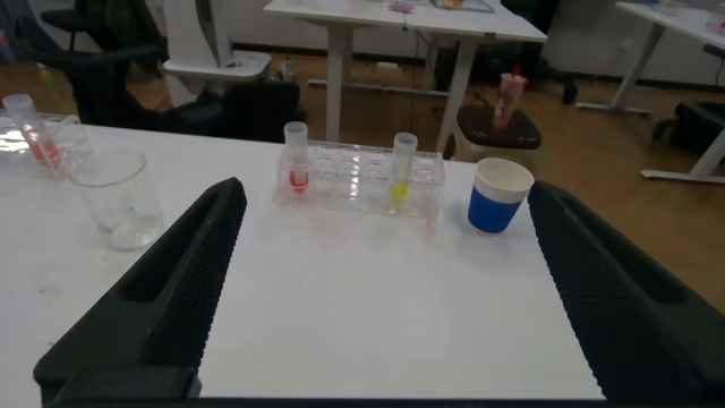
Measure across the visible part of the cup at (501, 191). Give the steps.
Real size ≈ 10.1 cm
Endpoints: (495, 233), (507, 161)
Size in pixels = √((507 - 495)² + (233 - 161)²) = 73 px
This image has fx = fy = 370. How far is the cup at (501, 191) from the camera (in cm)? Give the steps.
Depth = focal length × real size / size in pixels = 370 × 10.1 / 73 = 51.2 cm
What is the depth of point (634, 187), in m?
1.97
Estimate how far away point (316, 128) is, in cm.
223.1
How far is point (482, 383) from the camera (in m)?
0.36
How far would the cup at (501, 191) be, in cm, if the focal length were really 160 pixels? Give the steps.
Depth = focal length × real size / size in pixels = 160 × 10.1 / 73 = 22.1 cm
